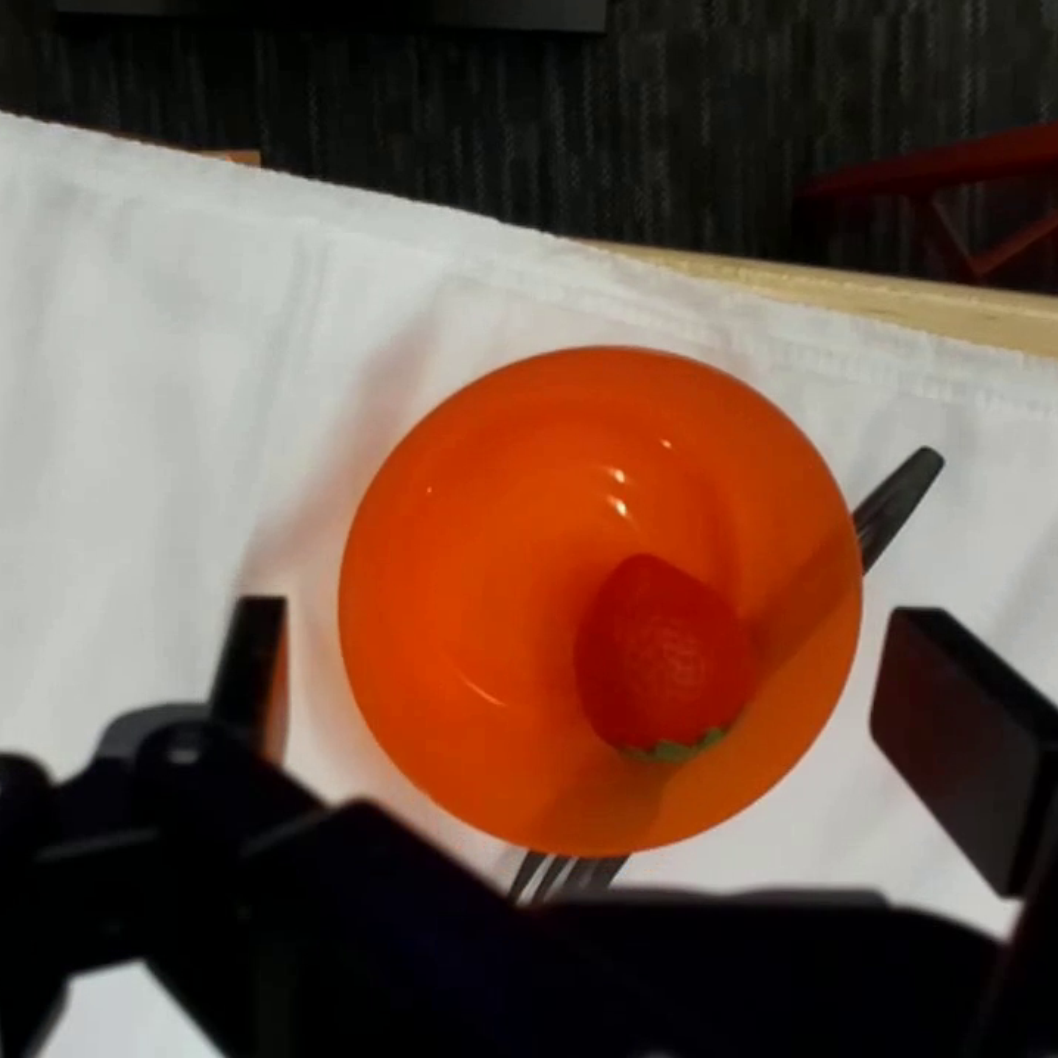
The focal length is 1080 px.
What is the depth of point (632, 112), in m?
1.25
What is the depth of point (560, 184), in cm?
125.1
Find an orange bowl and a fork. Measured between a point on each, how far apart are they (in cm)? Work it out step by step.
Orange bowl: pixel (466, 544), depth ≈ 27.4 cm
Fork: pixel (905, 498), depth ≈ 28.8 cm
Offset across the image ≈ 11.9 cm
Depth offset = 28.8 − 27.4 = 1.4 cm
Distance = √(offset across the image² + depth offset²) = √(11.9² + 1.4²) = 12.0 cm
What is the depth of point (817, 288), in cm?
28.8
